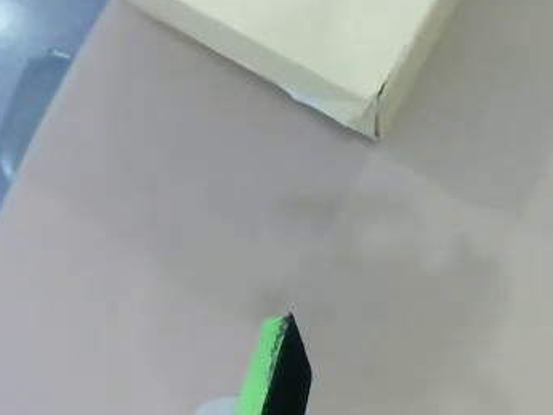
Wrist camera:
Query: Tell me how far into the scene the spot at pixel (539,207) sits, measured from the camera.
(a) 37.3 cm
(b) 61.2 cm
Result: a
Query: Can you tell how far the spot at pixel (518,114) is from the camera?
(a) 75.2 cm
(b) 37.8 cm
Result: b
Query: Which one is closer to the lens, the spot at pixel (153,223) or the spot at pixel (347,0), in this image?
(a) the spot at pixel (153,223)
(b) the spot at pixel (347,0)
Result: b
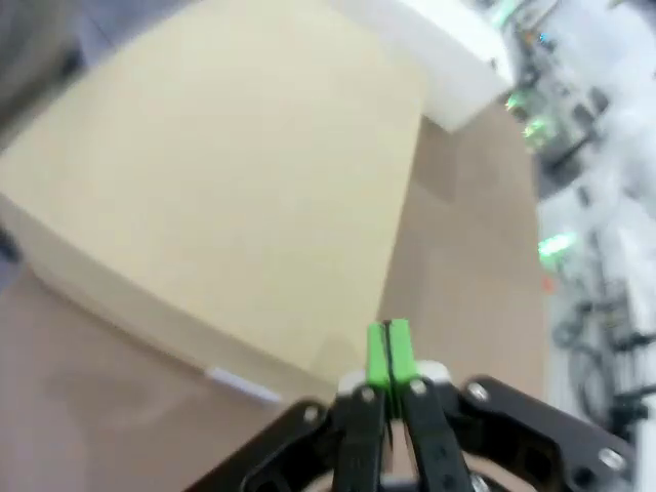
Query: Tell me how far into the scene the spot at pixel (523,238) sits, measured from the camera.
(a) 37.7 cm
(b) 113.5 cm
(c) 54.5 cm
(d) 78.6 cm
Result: c
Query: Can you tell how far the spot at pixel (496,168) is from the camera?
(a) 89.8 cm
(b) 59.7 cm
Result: b
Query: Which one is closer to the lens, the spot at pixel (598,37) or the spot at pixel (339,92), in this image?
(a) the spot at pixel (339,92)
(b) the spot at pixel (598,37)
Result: a
